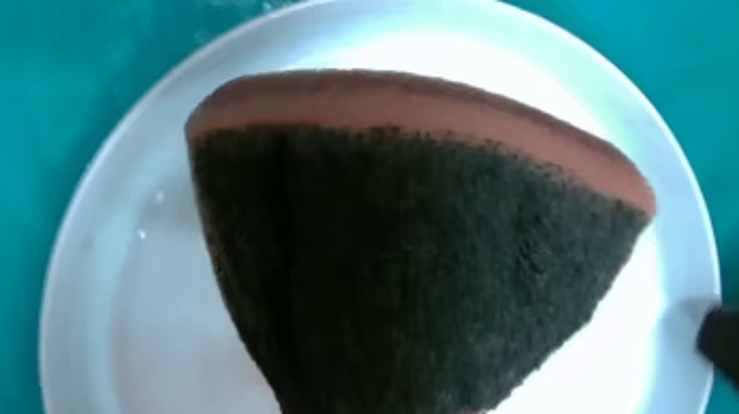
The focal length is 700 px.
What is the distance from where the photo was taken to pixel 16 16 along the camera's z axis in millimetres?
181

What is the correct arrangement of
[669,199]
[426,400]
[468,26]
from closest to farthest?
[426,400] < [468,26] < [669,199]

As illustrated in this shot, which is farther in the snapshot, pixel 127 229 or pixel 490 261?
pixel 127 229

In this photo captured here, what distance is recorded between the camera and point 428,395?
7.8 centimetres

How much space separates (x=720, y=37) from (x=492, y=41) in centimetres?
8.4

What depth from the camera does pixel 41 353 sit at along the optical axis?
18.0 centimetres

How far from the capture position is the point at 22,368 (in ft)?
0.625

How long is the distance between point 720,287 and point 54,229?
197 mm

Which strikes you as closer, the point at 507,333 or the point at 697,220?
the point at 507,333

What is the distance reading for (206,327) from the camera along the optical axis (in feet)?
0.645

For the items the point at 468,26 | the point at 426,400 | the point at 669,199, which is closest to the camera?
the point at 426,400

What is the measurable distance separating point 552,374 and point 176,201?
126 mm

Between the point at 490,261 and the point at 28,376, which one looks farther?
the point at 28,376

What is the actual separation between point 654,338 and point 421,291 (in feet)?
0.551

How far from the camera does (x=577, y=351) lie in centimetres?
21.7

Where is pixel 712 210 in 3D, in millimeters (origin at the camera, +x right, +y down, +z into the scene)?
(111, 1, 221)

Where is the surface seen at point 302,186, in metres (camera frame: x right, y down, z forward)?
(-0.007, -0.002, 0.078)

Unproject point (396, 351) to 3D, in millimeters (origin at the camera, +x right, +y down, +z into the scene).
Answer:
(3, 16, 77)

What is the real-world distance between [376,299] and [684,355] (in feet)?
0.578

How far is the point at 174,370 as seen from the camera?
19.6 centimetres

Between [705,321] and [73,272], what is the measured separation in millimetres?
181

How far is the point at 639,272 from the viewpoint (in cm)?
21.5

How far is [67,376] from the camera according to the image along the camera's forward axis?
18.4 cm
